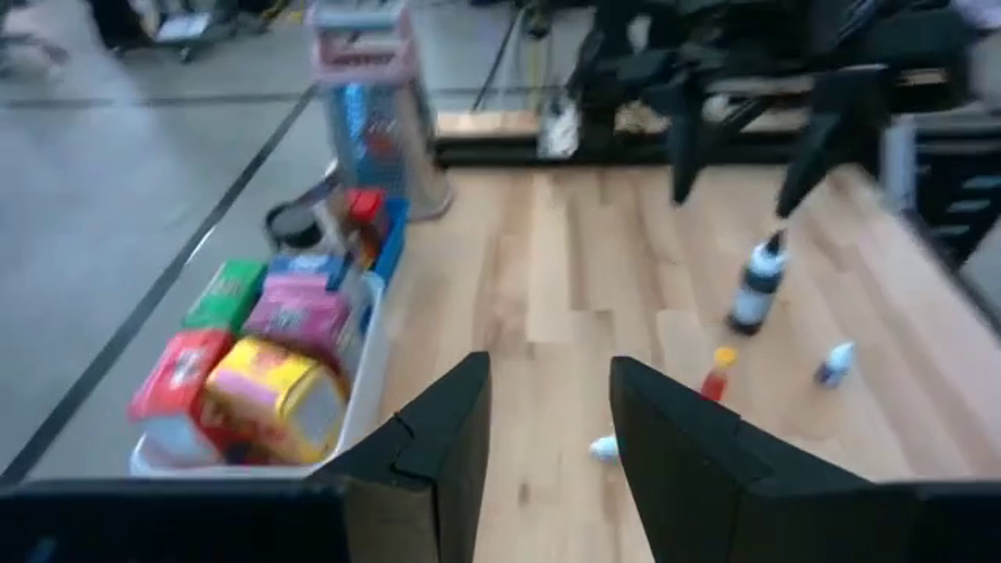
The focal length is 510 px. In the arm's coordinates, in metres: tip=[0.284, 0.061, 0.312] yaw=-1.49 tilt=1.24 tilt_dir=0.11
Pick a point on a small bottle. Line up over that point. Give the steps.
Small bottle: at (767, 265)
Where the gripper would land: below the picture
Gap right in the picture ≈ 0.202 m
Gap up in the picture ≈ 0.283 m
Picture right, in the arm's axes = (cos(yaw), sin(yaw)) = (cos(-1.49), sin(-1.49)) = (0.081, -0.997)
Picture up, in the arm's axes = (-sin(yaw), cos(yaw)) = (0.997, 0.081)
Move = gap right * picture right + gap up * picture up = 0.202 * (0.081, -0.997) + 0.283 * (0.997, 0.081) = (0.299, -0.178) m
Target = tip + move = (0.284, 0.061) + (0.299, -0.178) = (0.583, -0.117) m
Distance to move = sqrt(0.299^2 + (-0.178)^2) = 0.348 m
Lined up before the move (within 0.02 m)? 0.348 >= 0.02, so no
